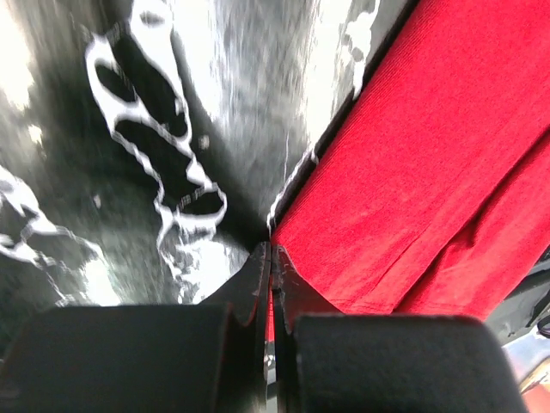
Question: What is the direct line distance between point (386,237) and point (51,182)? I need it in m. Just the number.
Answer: 0.148

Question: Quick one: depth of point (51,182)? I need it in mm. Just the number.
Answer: 98

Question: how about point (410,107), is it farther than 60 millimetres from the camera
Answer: Yes.

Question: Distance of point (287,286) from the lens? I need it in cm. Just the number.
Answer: 9.5

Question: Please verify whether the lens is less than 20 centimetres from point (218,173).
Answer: Yes.

